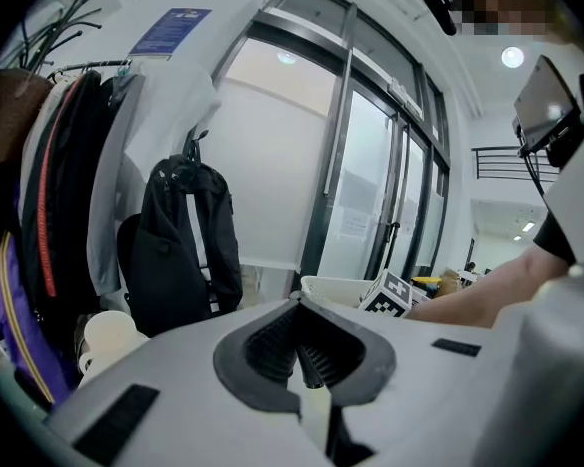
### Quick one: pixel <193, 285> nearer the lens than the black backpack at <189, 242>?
Yes

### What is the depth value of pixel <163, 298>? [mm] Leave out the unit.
267

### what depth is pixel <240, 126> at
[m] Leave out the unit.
0.83

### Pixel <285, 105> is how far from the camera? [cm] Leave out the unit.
89

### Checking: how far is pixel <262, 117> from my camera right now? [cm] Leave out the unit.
86

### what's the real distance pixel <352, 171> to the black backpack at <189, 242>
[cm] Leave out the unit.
124

